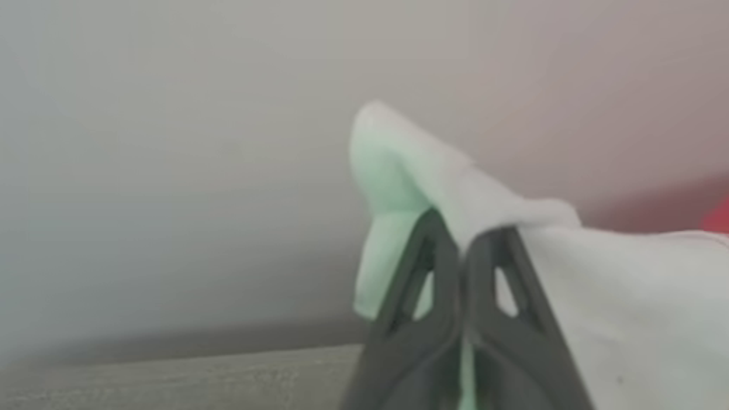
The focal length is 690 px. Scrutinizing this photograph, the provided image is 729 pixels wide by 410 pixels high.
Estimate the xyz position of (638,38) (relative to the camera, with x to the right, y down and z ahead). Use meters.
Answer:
(0.133, -0.081, 0.317)

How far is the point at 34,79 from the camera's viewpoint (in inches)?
14.63

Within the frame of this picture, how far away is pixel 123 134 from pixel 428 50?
175mm

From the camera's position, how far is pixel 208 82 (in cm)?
36.4

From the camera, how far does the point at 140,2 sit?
32.7cm

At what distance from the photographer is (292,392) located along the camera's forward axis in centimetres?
25.3

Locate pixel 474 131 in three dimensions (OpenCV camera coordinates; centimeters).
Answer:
(6.1, -4.0, 37.6)

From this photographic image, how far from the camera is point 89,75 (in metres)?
0.367

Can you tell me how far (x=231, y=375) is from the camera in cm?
26.0

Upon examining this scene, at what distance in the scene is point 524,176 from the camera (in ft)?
1.322

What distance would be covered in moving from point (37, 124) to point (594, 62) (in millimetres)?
297

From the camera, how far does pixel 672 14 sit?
303 millimetres

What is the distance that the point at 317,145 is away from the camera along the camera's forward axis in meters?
0.392

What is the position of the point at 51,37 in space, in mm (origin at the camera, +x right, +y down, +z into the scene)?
(-148, -80, 349)

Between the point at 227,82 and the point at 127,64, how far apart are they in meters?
0.048
